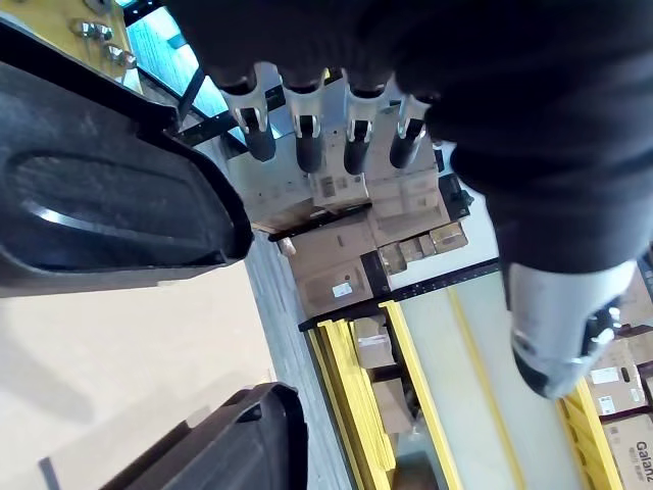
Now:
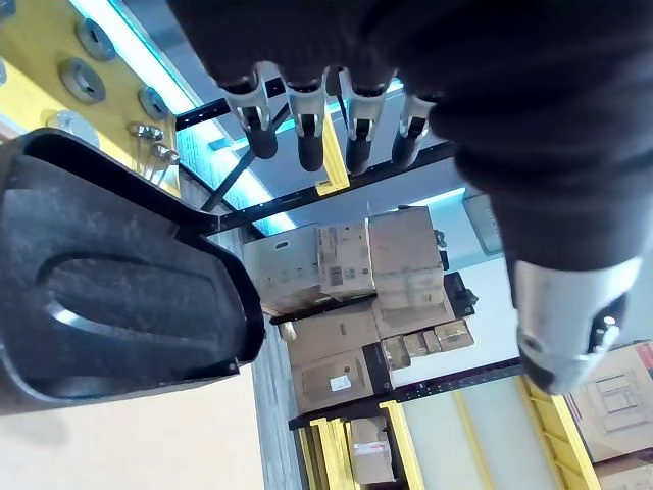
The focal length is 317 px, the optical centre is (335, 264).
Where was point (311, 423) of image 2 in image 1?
[318, 324]
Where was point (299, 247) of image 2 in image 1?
[285, 159]
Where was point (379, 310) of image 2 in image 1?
[374, 220]
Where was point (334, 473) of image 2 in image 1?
[342, 362]
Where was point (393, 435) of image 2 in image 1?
[392, 328]
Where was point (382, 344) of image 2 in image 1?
[379, 252]
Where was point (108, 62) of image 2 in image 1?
out of view
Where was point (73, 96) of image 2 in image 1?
out of view
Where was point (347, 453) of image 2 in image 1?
[352, 346]
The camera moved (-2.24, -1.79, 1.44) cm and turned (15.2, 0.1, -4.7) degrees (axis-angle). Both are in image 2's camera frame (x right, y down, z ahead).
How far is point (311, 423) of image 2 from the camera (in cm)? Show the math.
In image 1: (318, 324)
Lens distortion: small
With the camera's turn undone = (318, 324) rotated by (-15.2, -0.1, 4.7) degrees = (307, 416)
Disparity in y = 416 - 423 = -7 px, too small to triangulate
Depth: about 141.1 cm
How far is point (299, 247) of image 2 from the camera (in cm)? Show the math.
In image 1: (285, 159)
Lens distortion: small
With the camera's turn undone = (285, 159) rotated by (-15.2, -0.1, 4.7) degrees = (292, 243)
Disparity in x = 292 - 299 = -7 px, too small to triangulate
Depth: about 142.7 cm
